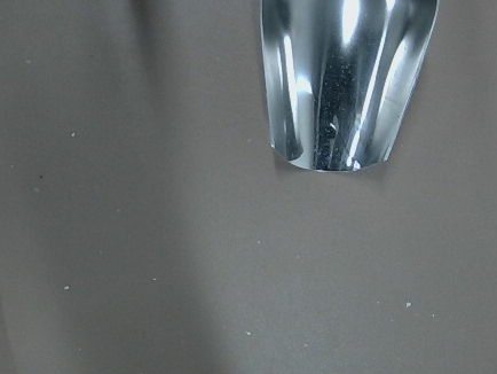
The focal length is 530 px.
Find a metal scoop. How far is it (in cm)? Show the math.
Position in the image: (349, 49)
Opposite edges: (261, 30), (432, 30)
Span in pixels = 432 - 261 = 171 px
True span: about 9.5 cm
Depth = focal length * true span / span in pixels = 530 * 9.5 / 171 = 29.4 cm
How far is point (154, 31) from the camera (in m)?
0.327
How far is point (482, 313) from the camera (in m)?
0.340
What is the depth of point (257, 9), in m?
0.327
